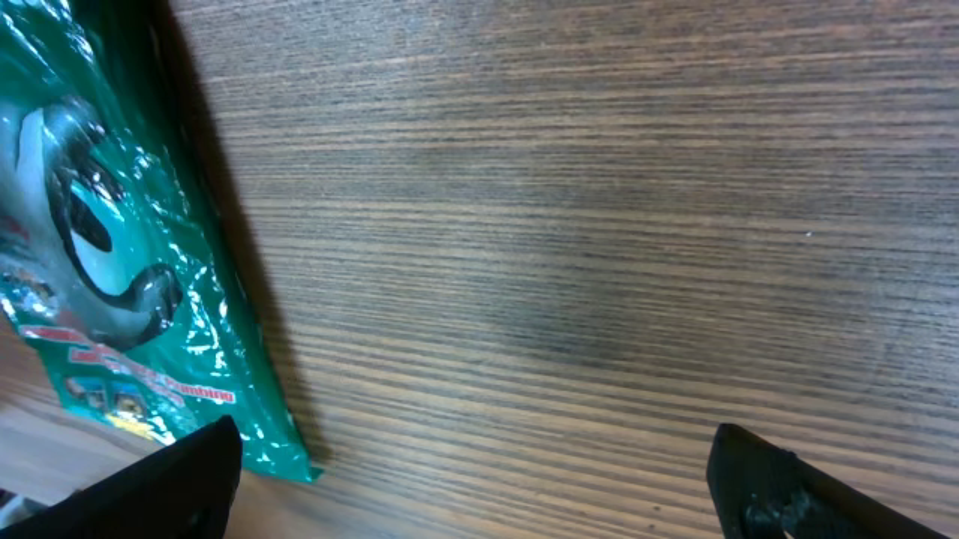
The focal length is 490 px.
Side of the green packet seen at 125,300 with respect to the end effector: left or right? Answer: left
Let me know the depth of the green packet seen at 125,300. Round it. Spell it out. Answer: sixteen centimetres
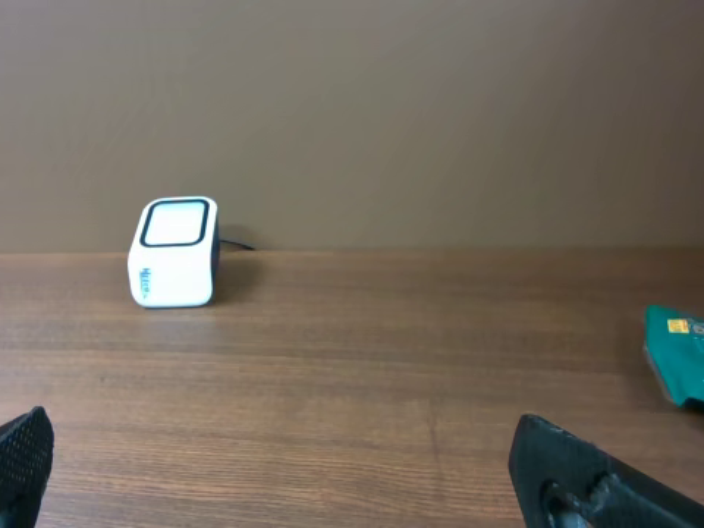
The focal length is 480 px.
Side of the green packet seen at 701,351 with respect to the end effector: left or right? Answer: right
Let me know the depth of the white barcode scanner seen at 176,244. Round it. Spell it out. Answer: fifty-two centimetres
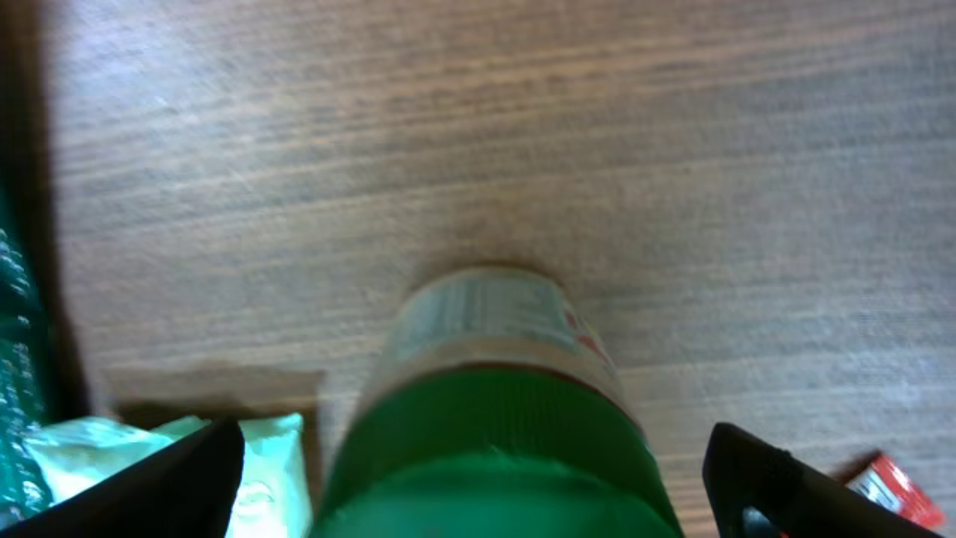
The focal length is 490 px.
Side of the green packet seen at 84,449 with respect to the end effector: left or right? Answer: left
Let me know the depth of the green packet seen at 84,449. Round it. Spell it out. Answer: fifteen centimetres
